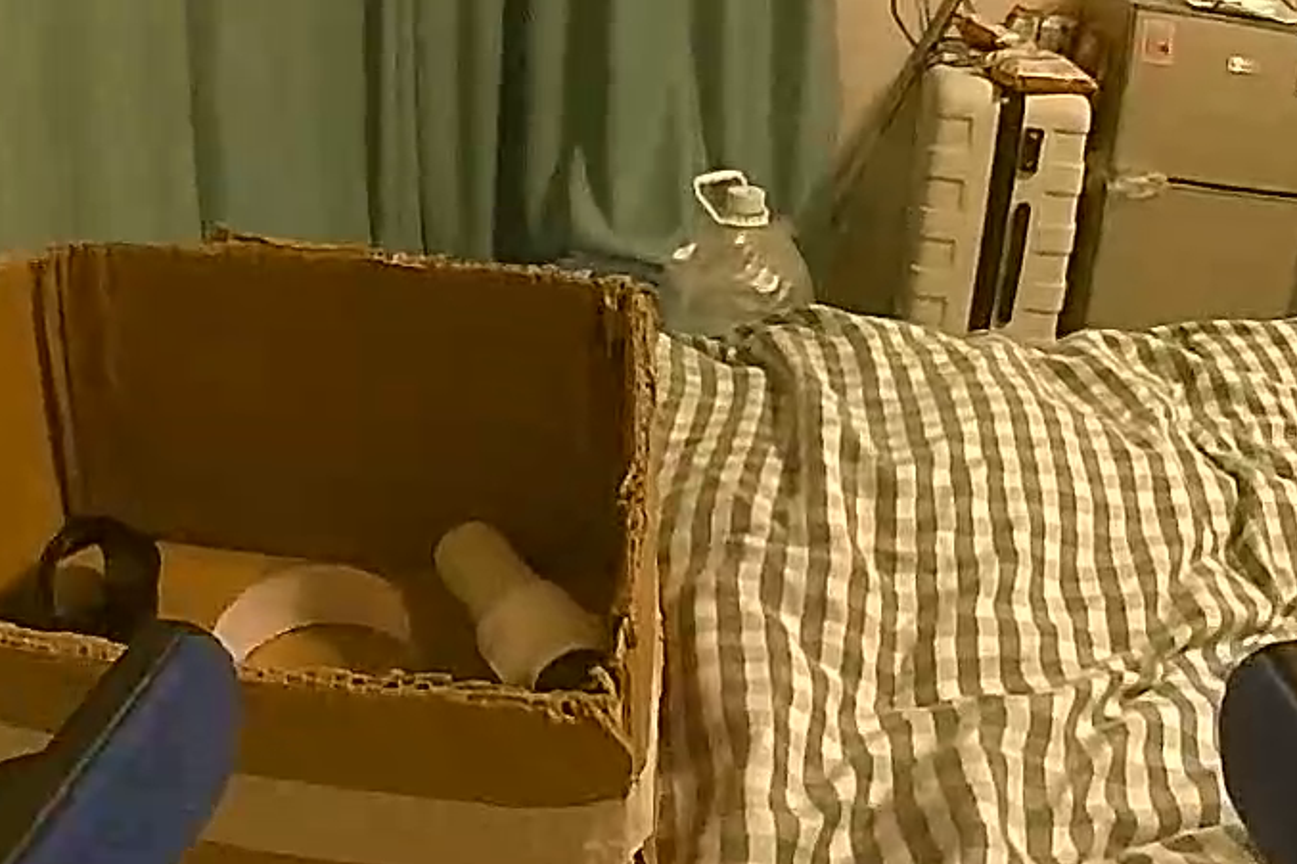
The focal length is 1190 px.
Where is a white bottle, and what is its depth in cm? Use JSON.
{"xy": [740, 269], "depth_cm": 183.1}
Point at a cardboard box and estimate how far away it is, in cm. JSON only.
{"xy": [251, 399], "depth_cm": 47.2}
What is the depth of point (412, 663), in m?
0.447
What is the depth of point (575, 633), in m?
0.423
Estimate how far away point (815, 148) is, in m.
2.367
